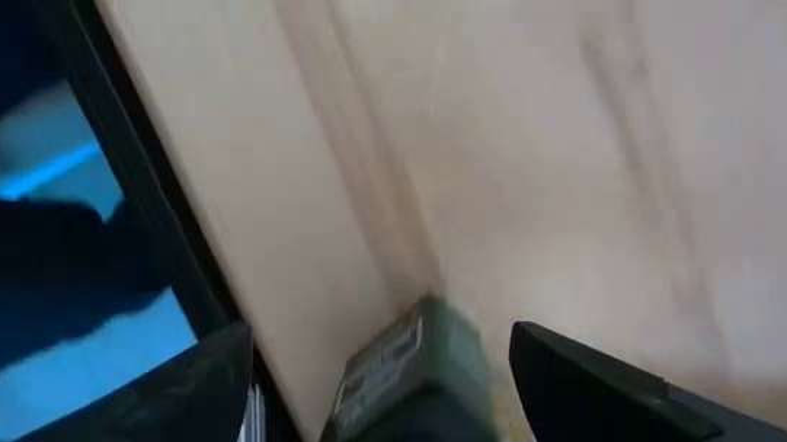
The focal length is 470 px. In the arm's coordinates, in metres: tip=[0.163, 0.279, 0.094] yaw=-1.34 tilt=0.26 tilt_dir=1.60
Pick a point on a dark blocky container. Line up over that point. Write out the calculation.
Dark blocky container: pixel (408, 396)
Spot straight below the gripper: (426, 238)
Gap right in the picture ≈ 0.003 m
Gap up in the picture ≈ -0.027 m
Picture right, in the arm's axes = (cos(yaw), sin(yaw)) = (cos(-1.34), sin(-1.34)) = (0.229, -0.973)
Picture up, in the arm's axes = (-sin(yaw), cos(yaw)) = (0.973, 0.229)
Move = gap right · picture right + gap up · picture up = 0.003 · (0.229, -0.973) + (-0.027) · (0.973, 0.229) = (-0.026, -0.009) m
Goal = tip + move = (0.163, 0.279) + (-0.026, -0.009) = (0.137, 0.270) m
Length of the move = √((-0.026)² + (-0.009)²) = 0.028 m
Lined up before the move (within 0.02 m)? 0.028 ≥ 0.02, so no
